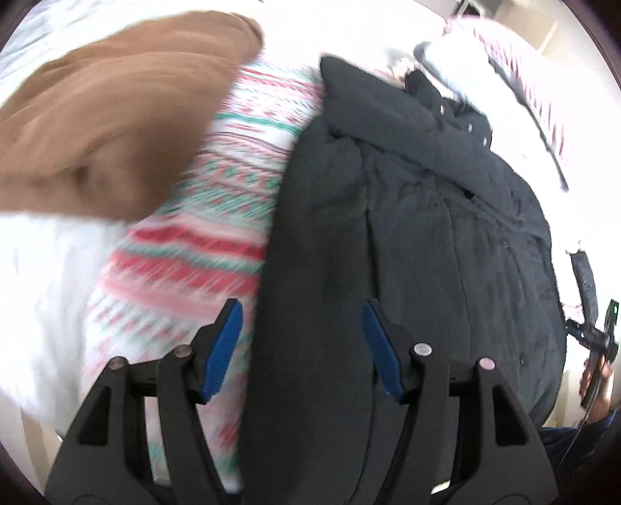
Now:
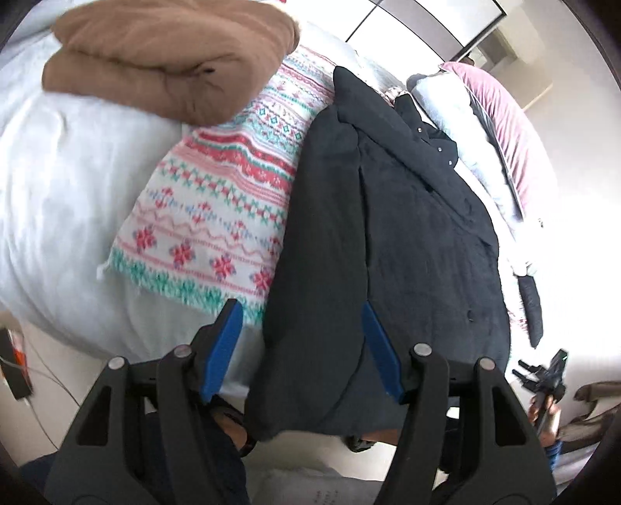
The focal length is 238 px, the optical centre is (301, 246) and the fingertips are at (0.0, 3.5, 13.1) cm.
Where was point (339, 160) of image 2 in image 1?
[334, 203]
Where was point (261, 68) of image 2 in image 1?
[197, 109]
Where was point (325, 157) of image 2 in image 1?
[312, 205]
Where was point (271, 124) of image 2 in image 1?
[227, 180]
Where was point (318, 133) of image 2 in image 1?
[302, 167]
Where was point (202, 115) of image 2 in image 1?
[124, 210]
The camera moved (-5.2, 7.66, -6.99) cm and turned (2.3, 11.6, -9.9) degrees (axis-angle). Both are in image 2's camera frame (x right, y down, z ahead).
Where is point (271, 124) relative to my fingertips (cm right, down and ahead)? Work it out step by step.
In image 1: (227, 180)
Lens distortion: noticeable, but triangulation still works here
With the camera's turn undone = (227, 180) rotated by (-2.3, -11.6, 9.9) degrees = (184, 168)
Parallax in x = 184 - 271 = -87 px
Pixels from centre = 184 - 301 = -117 px
Depth = (focal length × move right - pixels from centre × move ahead) / parallax = (238 × (-5.2) - (-117) × (-6.99)) / (-87) = (-1237.6 - 817.83) / (-87) = -2055.43 / (-87) = 23.6 cm
Right of the camera ≈ -3.3 cm
Down from the camera ≈ -13.3 cm
From the fingertips = (right, down, depth) - fingertips = (-3.3, -13.3, 23.6) - (0.0, 3.5, 13.1) = (-3.3, -16.8, 10.5) cm
Between the fingers? no
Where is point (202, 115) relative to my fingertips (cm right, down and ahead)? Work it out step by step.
In image 1: (124, 210)
Lens distortion: too large to triangulate
Depth by eye ≈ 18.8 cm
Right of the camera ≈ -9.5 cm
Down from the camera ≈ -12.4 cm
From the fingertips = (right, down, depth) - fingertips = (-9.5, -12.4, 18.8) - (0.0, 3.5, 13.1) = (-9.5, -15.9, 5.7) cm
Between the fingers? no
